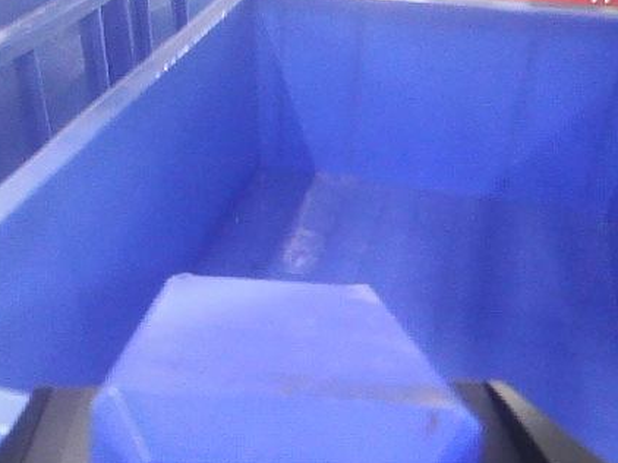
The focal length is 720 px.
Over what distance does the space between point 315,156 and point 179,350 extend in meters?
0.574

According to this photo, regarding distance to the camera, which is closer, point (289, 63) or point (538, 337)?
point (538, 337)

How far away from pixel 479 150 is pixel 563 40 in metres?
0.105

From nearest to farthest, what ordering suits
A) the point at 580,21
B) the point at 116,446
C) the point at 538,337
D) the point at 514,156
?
the point at 116,446 → the point at 538,337 → the point at 580,21 → the point at 514,156

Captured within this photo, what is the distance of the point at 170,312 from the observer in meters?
0.100

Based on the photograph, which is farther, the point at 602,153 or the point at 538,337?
the point at 602,153

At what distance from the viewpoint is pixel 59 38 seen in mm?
555

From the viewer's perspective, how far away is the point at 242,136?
0.609 m

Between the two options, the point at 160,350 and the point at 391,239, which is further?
the point at 391,239

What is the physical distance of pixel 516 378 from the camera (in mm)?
467

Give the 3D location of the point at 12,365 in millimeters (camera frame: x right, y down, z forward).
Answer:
(-141, 64, 338)

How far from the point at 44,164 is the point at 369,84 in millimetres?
322

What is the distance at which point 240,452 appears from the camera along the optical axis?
0.068 meters

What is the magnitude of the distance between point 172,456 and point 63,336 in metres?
0.333

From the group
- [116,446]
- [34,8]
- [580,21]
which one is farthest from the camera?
[34,8]

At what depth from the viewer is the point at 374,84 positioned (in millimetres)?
606

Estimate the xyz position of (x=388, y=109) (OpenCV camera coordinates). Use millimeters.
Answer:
(67, -103, 613)

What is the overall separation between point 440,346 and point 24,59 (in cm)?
35.4

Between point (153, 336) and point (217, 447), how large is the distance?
0.026m

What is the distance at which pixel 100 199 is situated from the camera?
0.397 metres

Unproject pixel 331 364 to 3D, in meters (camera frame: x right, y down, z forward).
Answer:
(0.003, 0.015, 0.085)

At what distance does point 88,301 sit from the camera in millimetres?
398

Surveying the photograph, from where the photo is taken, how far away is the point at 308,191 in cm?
63.6
